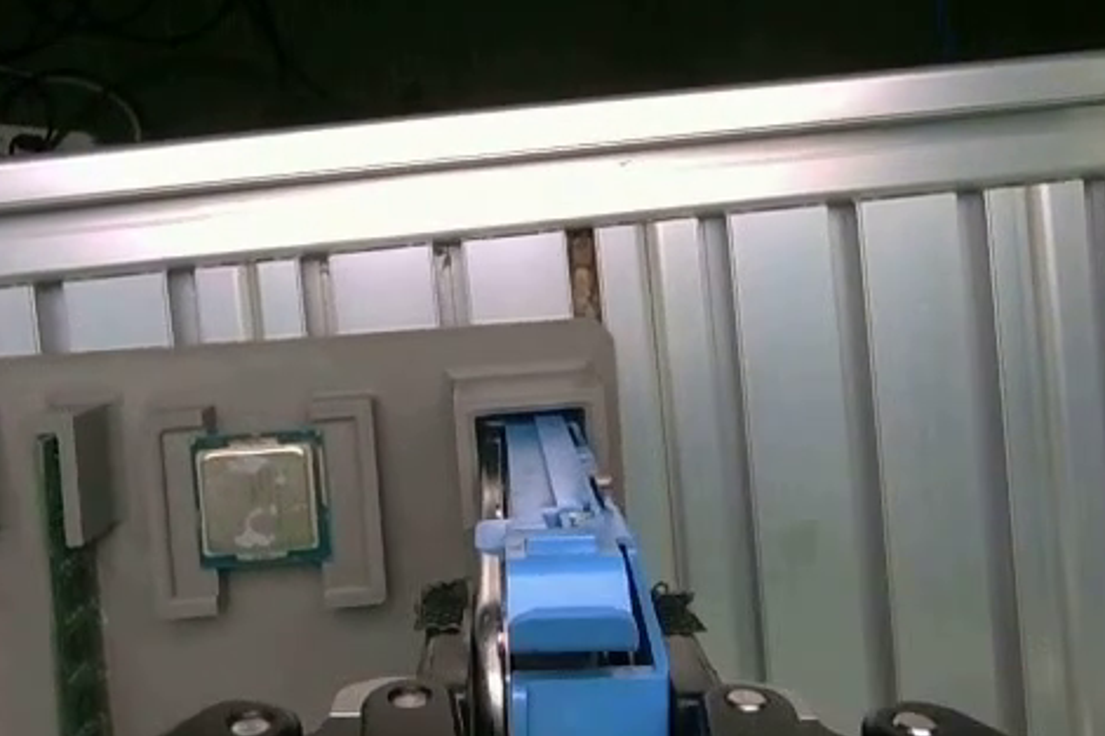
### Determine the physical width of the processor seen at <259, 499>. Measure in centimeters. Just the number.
3.6

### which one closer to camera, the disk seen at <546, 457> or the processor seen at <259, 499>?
disk

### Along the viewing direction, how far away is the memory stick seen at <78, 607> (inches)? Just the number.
10.0

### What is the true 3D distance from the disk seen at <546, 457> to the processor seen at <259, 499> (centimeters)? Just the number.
9.6

